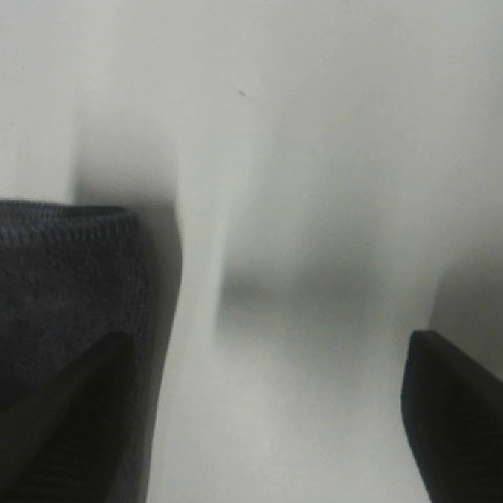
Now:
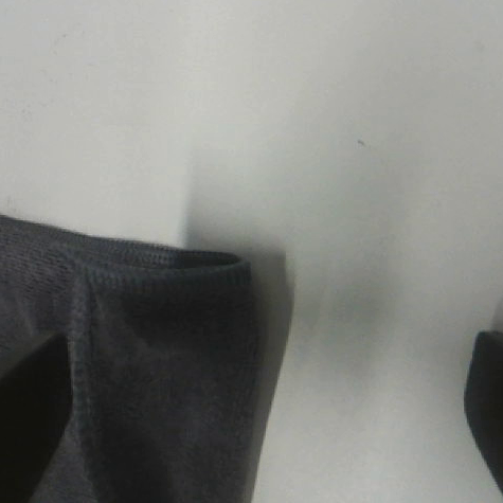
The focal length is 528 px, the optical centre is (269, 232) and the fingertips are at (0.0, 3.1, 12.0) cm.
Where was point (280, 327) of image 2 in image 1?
[173, 273]
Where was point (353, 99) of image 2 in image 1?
[232, 50]
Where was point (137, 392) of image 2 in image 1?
[28, 346]
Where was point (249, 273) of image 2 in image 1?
[137, 223]
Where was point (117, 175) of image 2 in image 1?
out of view
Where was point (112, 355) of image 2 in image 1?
out of view
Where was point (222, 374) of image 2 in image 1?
[114, 321]
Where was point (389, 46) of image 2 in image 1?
out of view
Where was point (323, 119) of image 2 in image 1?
[205, 70]
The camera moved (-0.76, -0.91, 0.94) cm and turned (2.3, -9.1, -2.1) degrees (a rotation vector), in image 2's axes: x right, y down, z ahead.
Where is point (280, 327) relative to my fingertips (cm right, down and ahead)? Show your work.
Same point in image 1: (173, 273)
Lens distortion: small
Corrected for the turn = (173, 273) rotated by (-2.3, 9.1, 2.1) degrees = (256, 292)
Parallax in y = 292 − 327 = -35 px
Pixels from centre = 292 − 232 = 60 px
Depth = (focal length × move down − pixels from centre × move ahead) / parallax = (528 × (-0.91) − 60 × 0.94) / (-35) = (-480.48 − 56.4) / (-35) = -536.88 / (-35) = 15.3 cm
Right of the camera = (x − centre x) × depth / focal length = (280 − 269) × 15.3 / 528 = 0.3 cm
Down from the camera = (y − centre y) × depth / focal length = (327 − 232) × 15.3 / 528 = 2.8 cm
From the fingertips = (right, down, depth) − fingertips = (0.3, 2.8, 15.3) − (0.0, 3.1, 12.0) = (0.3, -0.3, 3.3) cm
Between the fingers? no
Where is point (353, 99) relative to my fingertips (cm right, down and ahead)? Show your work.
Same point in image 1: (232, 50)
Lens distortion: small
Corrected for the turn = (232, 50) rotated by (-2.3, 9.1, 2.1) degrees = (322, 73)
Parallax in x = 322 − 353 = -31 px
Pixels from centre = 322 − 269 = 53 px
Depth = (focal length × move right − pixels from centre × move ahead) / parallax = (528 × (-0.76) − 53 × 0.94) / (-31) = (-401.28 − 49.82) / (-31) = -451.1 / (-31) = 14.6 cm
Right of the camera = (x − centre x) × depth / focal length = (353 − 269) × 14.6 / 528 = 2.3 cm
Down from the camera = (y − centre y) × depth / focal length = (99 − 232) × 14.6 / 528 = -3.7 cm
From the fingertips = (right, down, depth) − fingertips = (2.3, -3.7, 14.6) − (0.0, 3.1, 12.0) = (2.3, -6.8, 2.6) cm
Between the fingers? no
